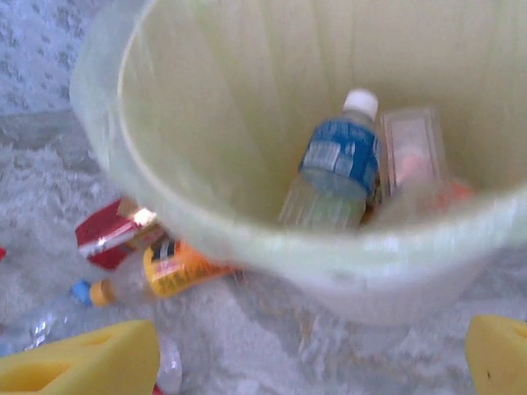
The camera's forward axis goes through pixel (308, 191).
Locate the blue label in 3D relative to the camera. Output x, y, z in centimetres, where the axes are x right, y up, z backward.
(2.7, 3.4, -30.5)

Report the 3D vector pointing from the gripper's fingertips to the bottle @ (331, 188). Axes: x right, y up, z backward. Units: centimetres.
(1.8, 3.8, -21.7)

